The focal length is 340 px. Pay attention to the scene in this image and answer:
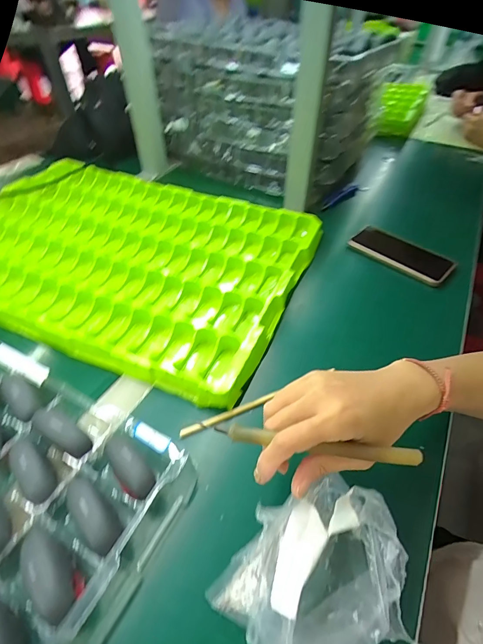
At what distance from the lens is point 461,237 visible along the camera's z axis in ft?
3.373

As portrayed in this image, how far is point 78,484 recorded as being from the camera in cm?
28.2

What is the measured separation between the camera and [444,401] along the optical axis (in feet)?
0.911

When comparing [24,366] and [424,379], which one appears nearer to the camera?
[424,379]

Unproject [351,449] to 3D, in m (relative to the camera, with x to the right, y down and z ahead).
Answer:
(0.080, 0.092, 0.248)

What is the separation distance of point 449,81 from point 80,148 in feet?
4.000

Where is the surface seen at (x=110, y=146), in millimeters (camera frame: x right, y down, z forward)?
(-278, -372, 728)

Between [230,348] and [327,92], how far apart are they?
46.9 cm

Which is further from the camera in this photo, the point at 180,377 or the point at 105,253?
the point at 105,253

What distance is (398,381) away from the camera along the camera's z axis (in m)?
0.281

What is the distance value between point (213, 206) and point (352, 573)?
0.587 metres

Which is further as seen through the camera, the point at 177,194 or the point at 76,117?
the point at 76,117

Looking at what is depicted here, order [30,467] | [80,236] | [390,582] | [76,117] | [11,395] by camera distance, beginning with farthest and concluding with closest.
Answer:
1. [76,117]
2. [80,236]
3. [11,395]
4. [30,467]
5. [390,582]

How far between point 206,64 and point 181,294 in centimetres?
44.7

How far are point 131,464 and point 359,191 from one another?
0.704 metres

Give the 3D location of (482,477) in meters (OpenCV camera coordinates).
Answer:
(0.735, 0.475, 1.045)

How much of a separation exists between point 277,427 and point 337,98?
602mm

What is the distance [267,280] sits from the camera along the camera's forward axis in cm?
50.4

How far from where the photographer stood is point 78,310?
0.457 m

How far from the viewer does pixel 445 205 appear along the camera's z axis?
945 millimetres

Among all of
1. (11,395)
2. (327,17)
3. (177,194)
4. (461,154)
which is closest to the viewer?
(11,395)

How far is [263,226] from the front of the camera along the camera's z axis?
62.7cm

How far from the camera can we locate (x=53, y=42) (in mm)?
1890
